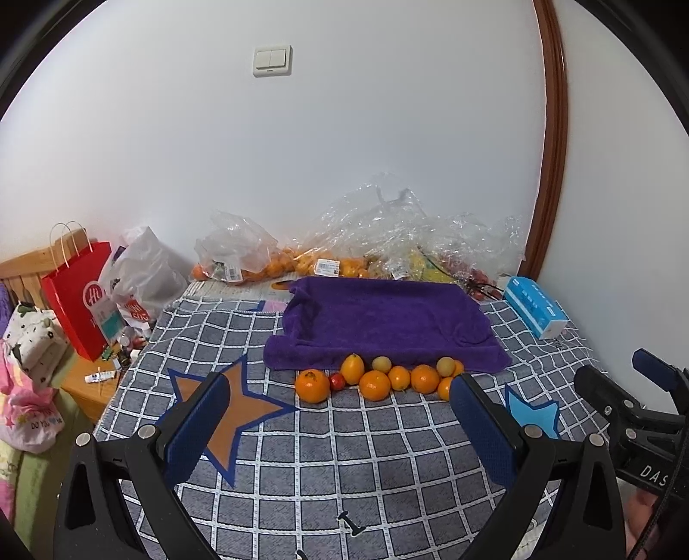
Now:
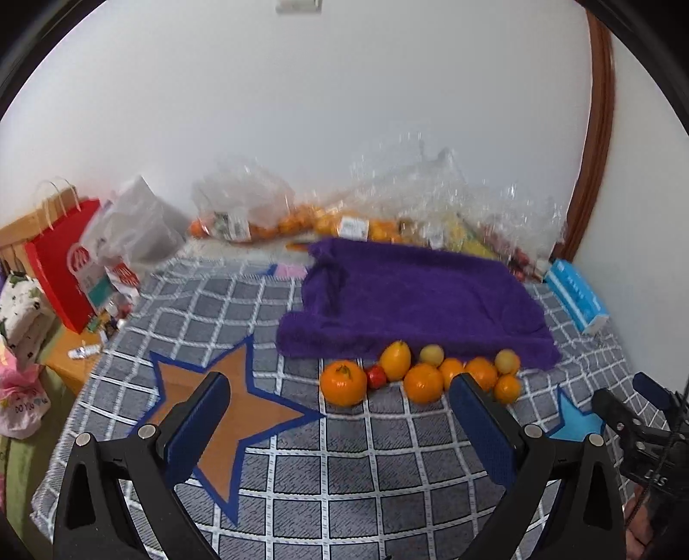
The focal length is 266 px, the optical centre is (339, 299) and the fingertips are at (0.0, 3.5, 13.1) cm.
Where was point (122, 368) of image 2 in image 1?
[145, 381]
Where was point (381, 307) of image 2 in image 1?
[347, 331]
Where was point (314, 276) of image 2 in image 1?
[292, 309]
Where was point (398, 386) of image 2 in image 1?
[356, 388]
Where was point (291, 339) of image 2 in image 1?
[274, 355]
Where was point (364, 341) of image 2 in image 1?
[329, 356]
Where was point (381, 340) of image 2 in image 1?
[342, 355]
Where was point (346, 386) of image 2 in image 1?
[312, 386]
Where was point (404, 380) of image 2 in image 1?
[359, 383]
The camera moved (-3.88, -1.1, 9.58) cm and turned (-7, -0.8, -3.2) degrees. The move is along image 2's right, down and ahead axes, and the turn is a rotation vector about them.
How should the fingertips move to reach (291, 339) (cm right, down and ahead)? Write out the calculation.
Same point in image 1: (274, 355)
Lens distortion: too large to triangulate
Depth by eye ≈ 26.2 cm
Right of the camera ≈ -4.9 cm
Down from the camera ≈ 4.0 cm
From the fingertips = (right, down, depth) − fingertips = (-4.9, 4.0, 26.2) − (0.0, 3.5, 13.1) = (-4.9, 0.5, 13.1) cm
Is that point where the fingertips would close? no
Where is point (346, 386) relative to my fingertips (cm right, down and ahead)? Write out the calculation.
Same point in image 1: (312, 386)
Lens distortion: small
Corrected for the turn = (312, 386) rotated by (7, 0.8, 3.2) degrees = (313, 350)
Disparity in y = 350 − 386 = -36 px
Pixels from centre = 350 − 299 = 51 px
Depth = (focal length × move down − pixels from centre × move ahead) / disparity = (266 × (-1.1) − 51 × 9.58) / (-36) = (-292.6 − 488.58) / (-36) = -781.18 / (-36) = 21.7 cm
Right of the camera ≈ 0.5 cm
Down from the camera ≈ 7.4 cm
From the fingertips = (right, down, depth) − fingertips = (0.5, 7.4, 21.7) − (0.0, 3.5, 13.1) = (0.5, 3.9, 8.6) cm
Is that point where the fingertips would close? no
